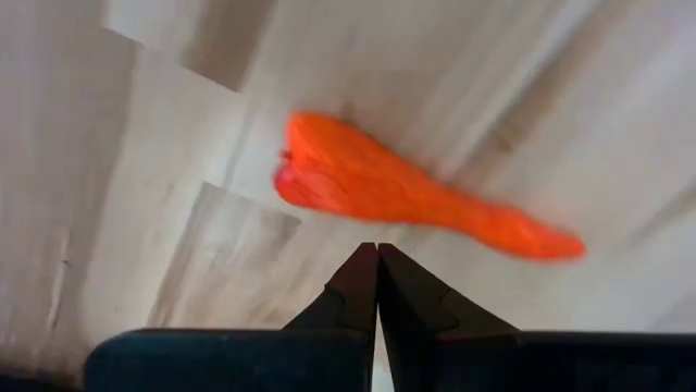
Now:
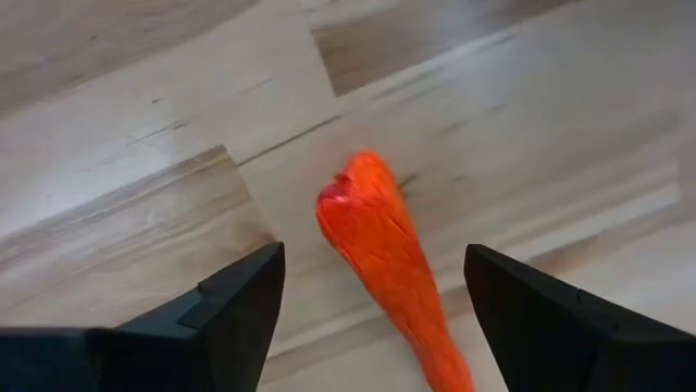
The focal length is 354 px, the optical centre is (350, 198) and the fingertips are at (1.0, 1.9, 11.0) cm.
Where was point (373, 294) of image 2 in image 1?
[377, 220]
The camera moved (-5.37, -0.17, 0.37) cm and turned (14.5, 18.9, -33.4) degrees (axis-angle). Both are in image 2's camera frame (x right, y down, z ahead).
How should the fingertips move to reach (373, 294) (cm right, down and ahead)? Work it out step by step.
Match in image 1: (377, 220)
Lens distortion: small
Corrected for the turn = (377, 220) rotated by (-14.5, -18.9, 33.4) degrees = (217, 288)
Shift in x = 217 - 373 = -156 px
Pixels from centre = 217 - 350 = -133 px
Depth = (focal length × move right - pixels from centre × move ahead) / shift = (354 × (-5.37) - (-133) × 0.37) / (-156) = (-1900.98 - (-49.21)) / (-156) = -1851.77 / (-156) = 11.9 cm
Right of the camera = (x - centre x) × depth / focal length = (373 - 350) × 11.9 / 354 = 0.8 cm
Down from the camera = (y - centre y) × depth / focal length = (294 - 198) × 11.9 / 354 = 3.2 cm
Offset = (right, down, depth) - fingertips = (0.8, 3.2, 11.9) - (1.0, 1.9, 11.0) = (-0.2, 1.3, 0.9) cm
If I closed now, would that point be between the fingertips? maybe
